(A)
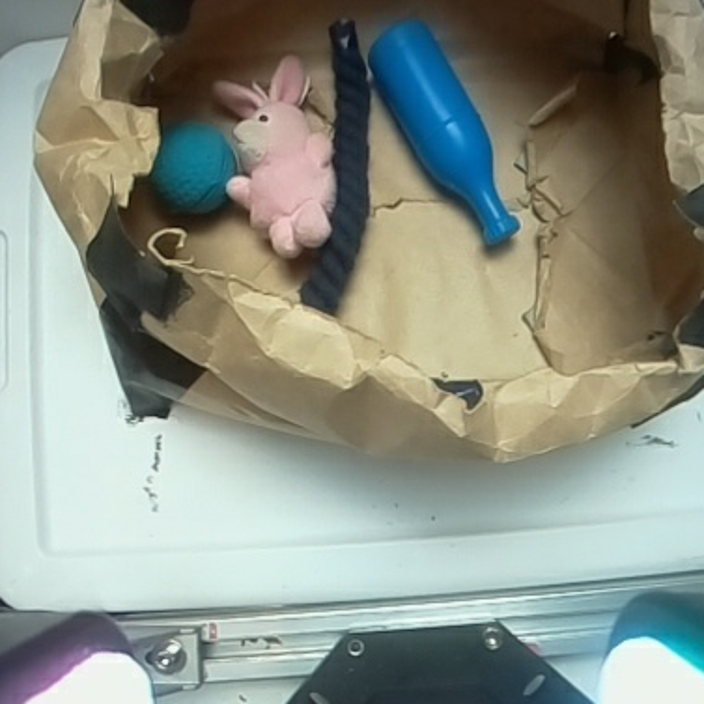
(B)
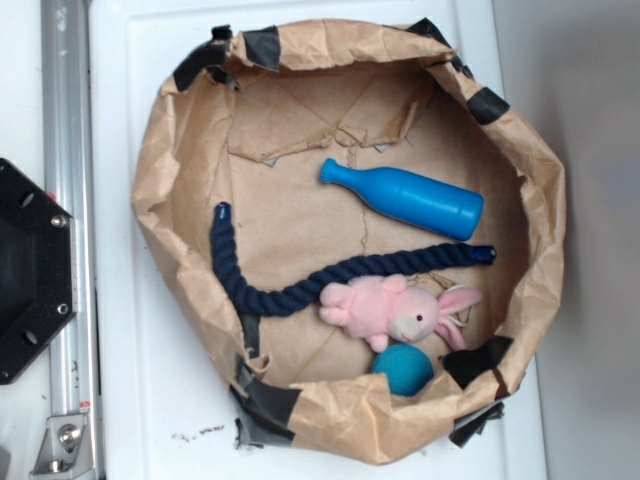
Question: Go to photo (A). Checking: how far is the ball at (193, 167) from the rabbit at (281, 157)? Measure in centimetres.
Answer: 3.9 centimeters.

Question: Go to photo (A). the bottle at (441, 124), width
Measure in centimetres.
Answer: 3.4 centimeters.

